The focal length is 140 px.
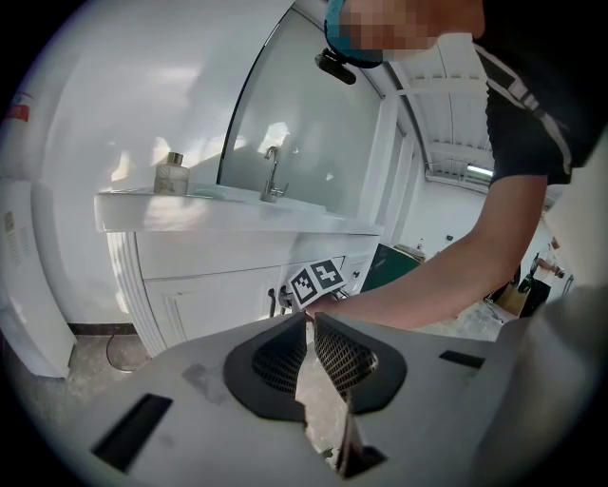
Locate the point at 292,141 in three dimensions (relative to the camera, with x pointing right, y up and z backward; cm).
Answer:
(-9.8, 67.8, -83.0)

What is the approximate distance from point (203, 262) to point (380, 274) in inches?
42.78

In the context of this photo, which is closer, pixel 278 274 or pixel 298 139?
pixel 278 274

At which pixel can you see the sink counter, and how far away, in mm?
(238, 218), 207 mm

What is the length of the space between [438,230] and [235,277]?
5.55 meters

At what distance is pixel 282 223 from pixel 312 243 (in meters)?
0.14

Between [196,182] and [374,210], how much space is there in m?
1.78

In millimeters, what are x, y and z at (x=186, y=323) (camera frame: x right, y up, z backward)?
(-246, -164, -220)

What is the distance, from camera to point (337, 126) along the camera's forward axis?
1.03 m

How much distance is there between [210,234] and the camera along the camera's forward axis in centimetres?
20.6

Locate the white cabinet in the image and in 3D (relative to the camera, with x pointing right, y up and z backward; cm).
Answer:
(210, 296), at (-18.9, -10.4, -24.2)

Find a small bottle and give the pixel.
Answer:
(172, 176)

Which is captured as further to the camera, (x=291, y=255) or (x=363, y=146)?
(x=363, y=146)

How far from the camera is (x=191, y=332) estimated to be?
0.758 feet

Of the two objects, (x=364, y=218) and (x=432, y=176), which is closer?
(x=364, y=218)

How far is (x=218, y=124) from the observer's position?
0.44 meters

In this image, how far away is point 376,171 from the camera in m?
1.53

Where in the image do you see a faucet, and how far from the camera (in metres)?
(273,176), 0.654 metres

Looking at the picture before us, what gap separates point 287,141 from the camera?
809mm

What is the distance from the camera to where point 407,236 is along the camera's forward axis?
347.4 centimetres

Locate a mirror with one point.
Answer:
(304, 125)

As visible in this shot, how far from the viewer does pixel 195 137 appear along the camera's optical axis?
15.98 inches
